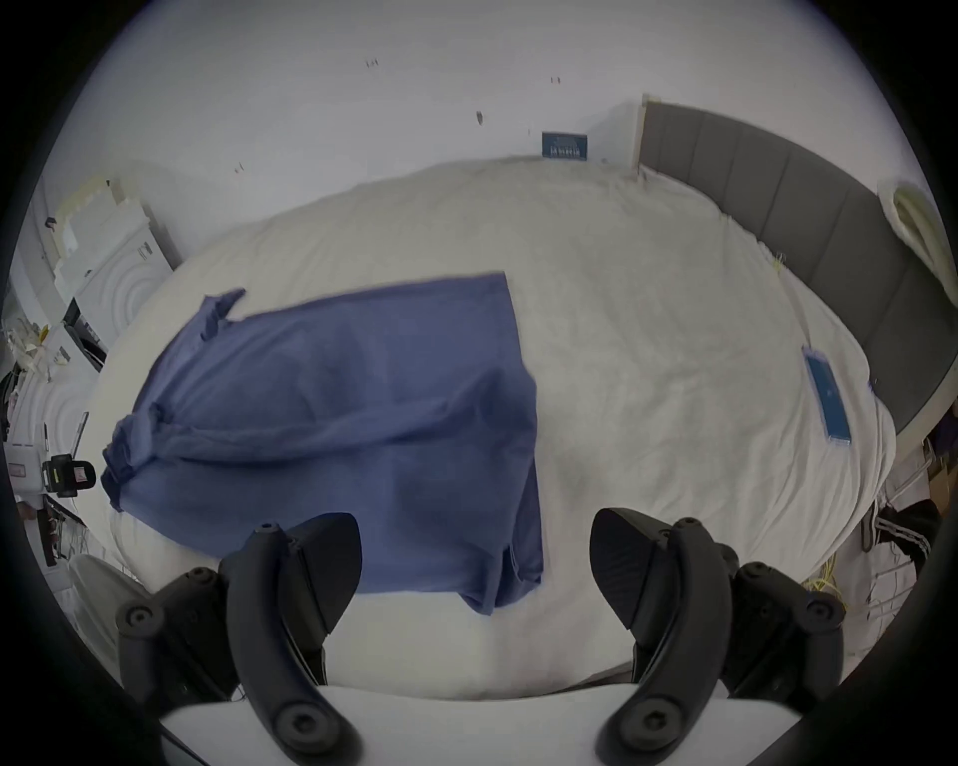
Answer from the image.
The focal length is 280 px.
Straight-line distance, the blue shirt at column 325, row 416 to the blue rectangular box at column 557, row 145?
Approximately 114.2 centimetres.
